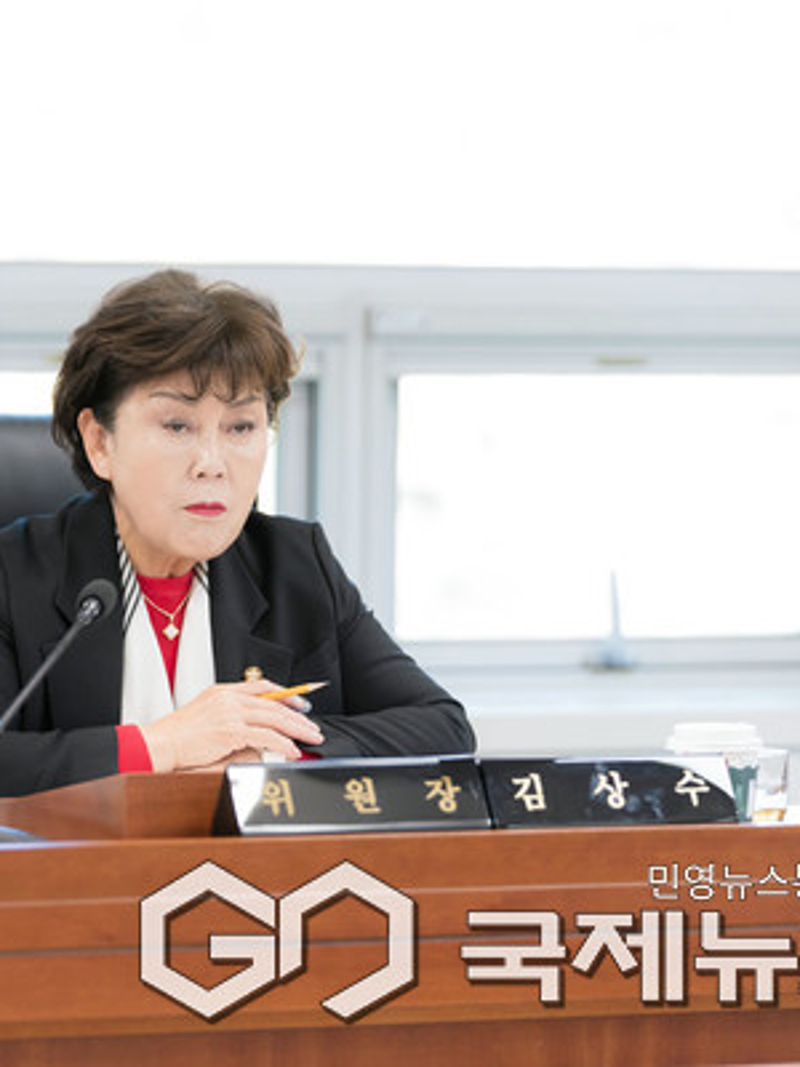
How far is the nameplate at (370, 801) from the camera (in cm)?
557.0
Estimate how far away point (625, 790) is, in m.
5.62
